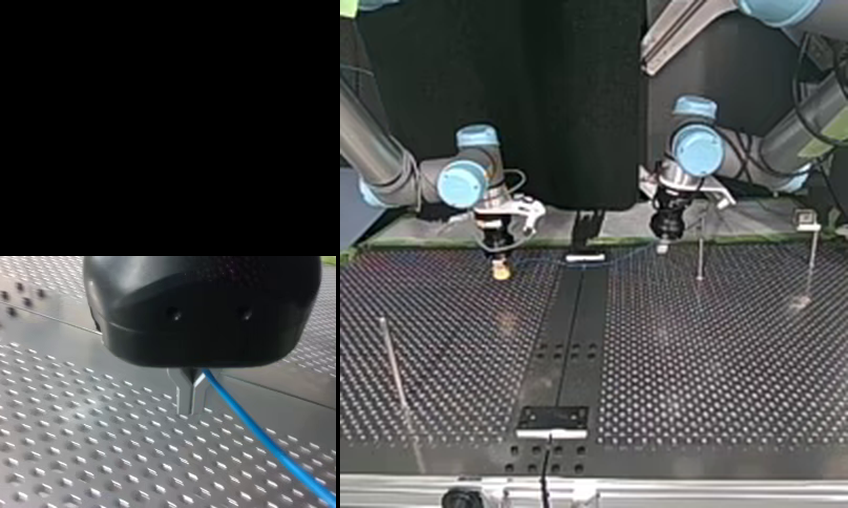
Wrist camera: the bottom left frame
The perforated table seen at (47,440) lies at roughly 9.4 inches from the camera.
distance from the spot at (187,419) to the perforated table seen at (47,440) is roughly 4.6 inches
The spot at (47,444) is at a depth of 9.2 inches.
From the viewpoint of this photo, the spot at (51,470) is 8.6 inches away.
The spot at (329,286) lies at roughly 27.2 inches from the camera.
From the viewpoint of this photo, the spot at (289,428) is 11.9 inches away.
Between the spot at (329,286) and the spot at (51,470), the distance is 27.0 inches.
